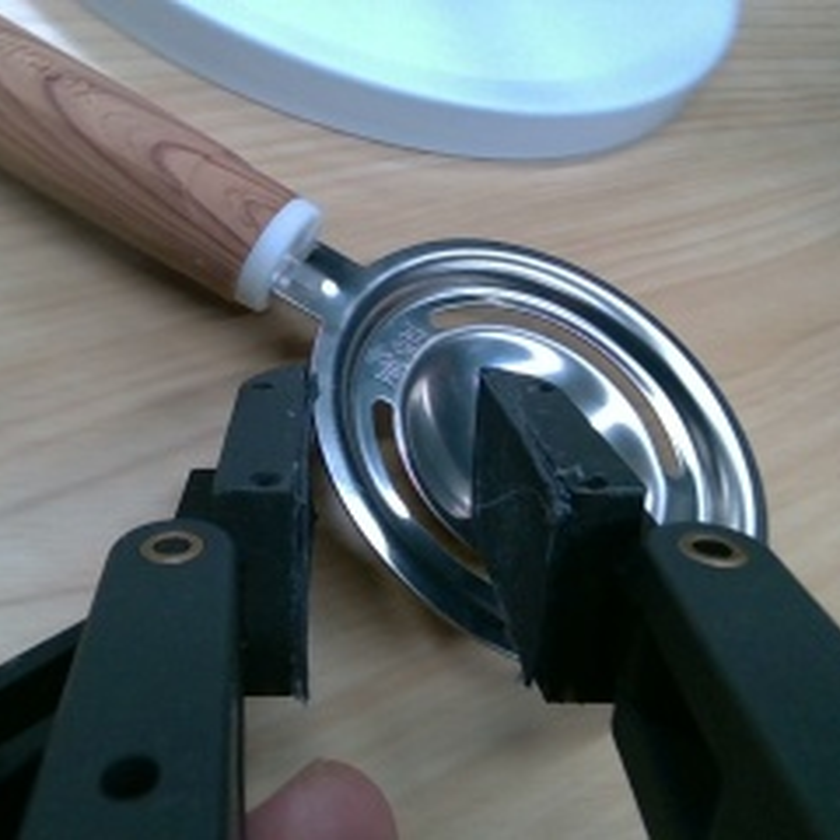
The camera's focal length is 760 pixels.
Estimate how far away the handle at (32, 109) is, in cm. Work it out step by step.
Physical size ≈ 1.9 cm
Edges: (1, 164), (63, 58)
Size in the image = √((63 − 1)² + (164 − 58)²) = 123 px
Distance from the camera = focal length × physical size ÷ size in the image = 760 × 1.9 ÷ 123 = 11.7 cm
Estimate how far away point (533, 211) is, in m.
0.156
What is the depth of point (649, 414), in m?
0.114
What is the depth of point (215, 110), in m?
0.145
